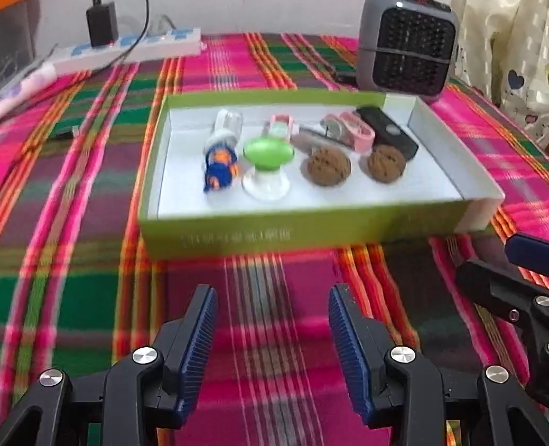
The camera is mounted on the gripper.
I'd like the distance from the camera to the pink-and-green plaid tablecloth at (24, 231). 0.184 m
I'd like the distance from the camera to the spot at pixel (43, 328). 0.142 m
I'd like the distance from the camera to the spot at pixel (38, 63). 0.429 m
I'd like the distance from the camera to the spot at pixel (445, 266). 0.192 m
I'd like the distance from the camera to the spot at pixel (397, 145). 0.243 m
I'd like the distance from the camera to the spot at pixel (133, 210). 0.205 m
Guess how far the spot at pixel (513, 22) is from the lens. 0.498 m
